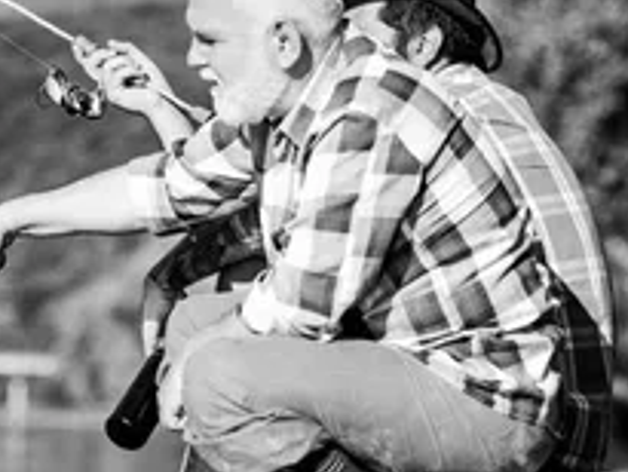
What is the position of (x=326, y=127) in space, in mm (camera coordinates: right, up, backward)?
(27, 240, -6287)

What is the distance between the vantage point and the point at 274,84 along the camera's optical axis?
21.0 ft

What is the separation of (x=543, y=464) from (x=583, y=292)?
2.63 ft

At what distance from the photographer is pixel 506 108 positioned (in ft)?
26.3

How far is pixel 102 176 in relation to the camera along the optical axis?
7425mm

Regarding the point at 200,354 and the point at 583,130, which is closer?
the point at 200,354

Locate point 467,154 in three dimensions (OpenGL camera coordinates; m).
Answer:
(0.34, 0.18, -6.43)

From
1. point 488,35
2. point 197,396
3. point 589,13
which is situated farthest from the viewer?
point 589,13

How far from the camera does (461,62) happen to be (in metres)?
8.46

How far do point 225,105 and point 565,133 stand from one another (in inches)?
854

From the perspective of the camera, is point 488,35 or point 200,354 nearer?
point 200,354

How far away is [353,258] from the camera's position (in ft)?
20.8

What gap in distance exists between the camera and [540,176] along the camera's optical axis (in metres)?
7.88

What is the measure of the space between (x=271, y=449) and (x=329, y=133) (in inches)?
30.9

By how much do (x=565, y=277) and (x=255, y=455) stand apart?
1342 millimetres

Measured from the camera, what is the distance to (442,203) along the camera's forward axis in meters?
6.44

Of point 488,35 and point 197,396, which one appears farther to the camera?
point 488,35

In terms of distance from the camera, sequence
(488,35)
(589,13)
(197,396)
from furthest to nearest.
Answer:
(589,13), (488,35), (197,396)

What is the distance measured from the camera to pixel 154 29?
1040cm

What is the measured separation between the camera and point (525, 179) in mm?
7865

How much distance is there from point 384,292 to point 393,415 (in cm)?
33

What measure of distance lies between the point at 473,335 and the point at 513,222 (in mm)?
291

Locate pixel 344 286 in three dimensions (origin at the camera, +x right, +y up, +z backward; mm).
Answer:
(68, -113, -6372)
